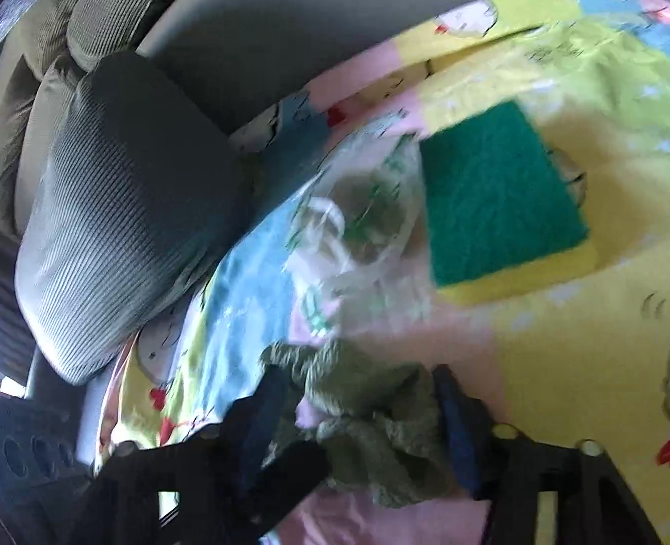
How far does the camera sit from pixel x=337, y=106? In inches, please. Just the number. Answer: 13.4
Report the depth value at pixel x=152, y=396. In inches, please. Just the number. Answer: 11.8
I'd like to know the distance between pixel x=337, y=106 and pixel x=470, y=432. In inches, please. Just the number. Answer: 14.5
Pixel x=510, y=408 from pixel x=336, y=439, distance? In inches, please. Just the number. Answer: 2.5
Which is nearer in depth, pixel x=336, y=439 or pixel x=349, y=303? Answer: pixel x=336, y=439
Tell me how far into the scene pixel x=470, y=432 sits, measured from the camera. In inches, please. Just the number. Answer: 2.8
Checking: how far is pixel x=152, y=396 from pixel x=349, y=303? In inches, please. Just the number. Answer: 11.5
